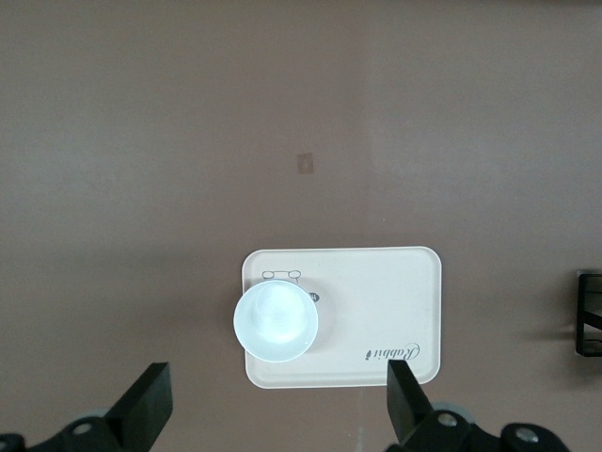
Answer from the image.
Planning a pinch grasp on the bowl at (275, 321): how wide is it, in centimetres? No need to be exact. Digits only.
12
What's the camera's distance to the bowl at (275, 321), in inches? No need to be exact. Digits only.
22
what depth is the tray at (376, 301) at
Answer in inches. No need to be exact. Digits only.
22
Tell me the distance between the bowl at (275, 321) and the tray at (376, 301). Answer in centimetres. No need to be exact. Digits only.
16
